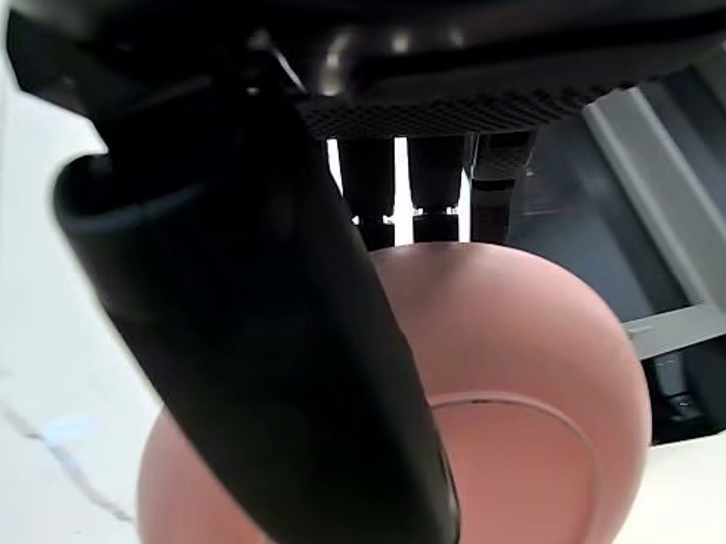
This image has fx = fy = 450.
Input: Let me know the depth of the spot at pixel (x=623, y=402). Tell me briefly.
Output: It's 12.1 cm away.
Input: Guess how far the spot at pixel (x=394, y=286) is from the lens. Tell me briefly.
Output: Approximately 10.8 cm.
Input: From the camera's point of view, is the spot at pixel (x=444, y=374) or the spot at pixel (x=39, y=215) farther away? Tell me briefly.
Output: That would be the spot at pixel (x=39, y=215).
Input: So how far away from us is the spot at pixel (x=209, y=507) in this picture? Tell me briefly.
Output: About 11.3 cm.
